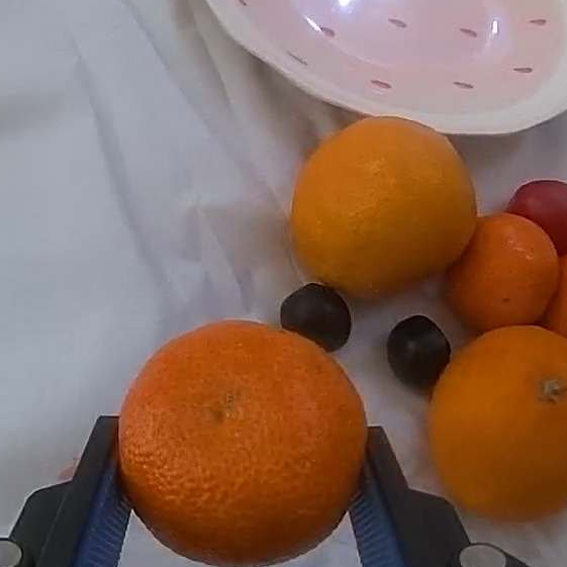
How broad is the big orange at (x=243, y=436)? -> 4.2 centimetres
